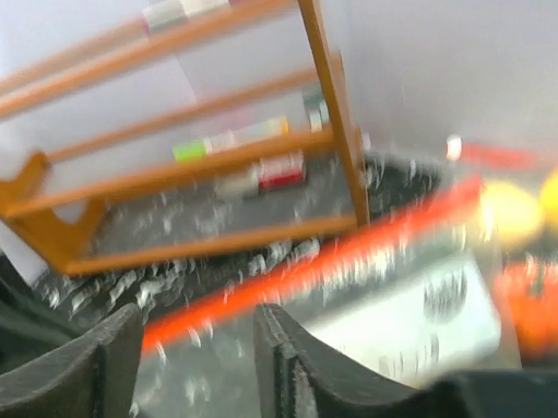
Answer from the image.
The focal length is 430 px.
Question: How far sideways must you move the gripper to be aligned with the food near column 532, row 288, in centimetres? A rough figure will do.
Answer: Just about 27 centimetres right.

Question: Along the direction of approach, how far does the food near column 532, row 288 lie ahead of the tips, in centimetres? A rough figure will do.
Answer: 12 centimetres from the fingertips.

